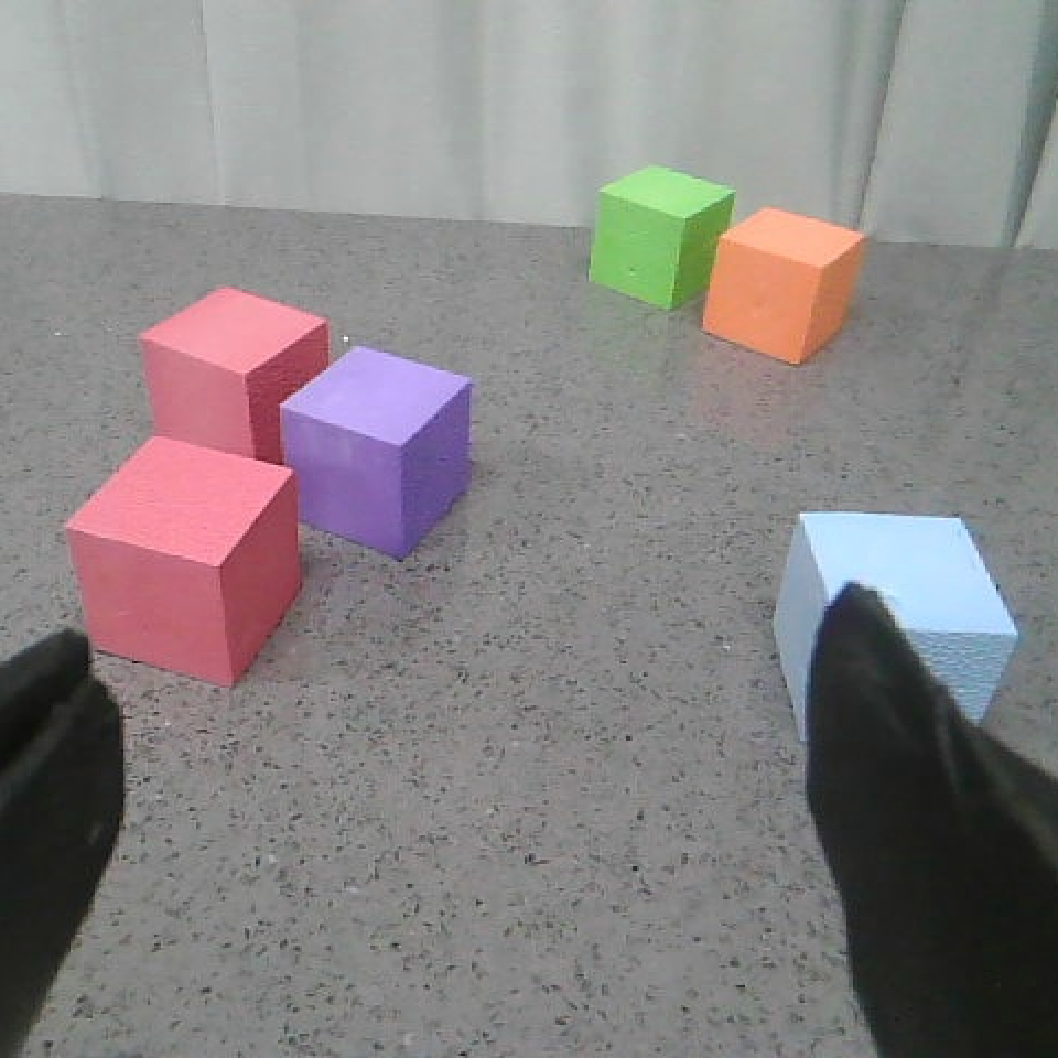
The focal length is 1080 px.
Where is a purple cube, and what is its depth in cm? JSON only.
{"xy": [380, 428], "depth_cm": 43.4}
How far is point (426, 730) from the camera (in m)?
0.387
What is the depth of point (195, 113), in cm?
72.5
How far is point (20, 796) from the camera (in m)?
0.082
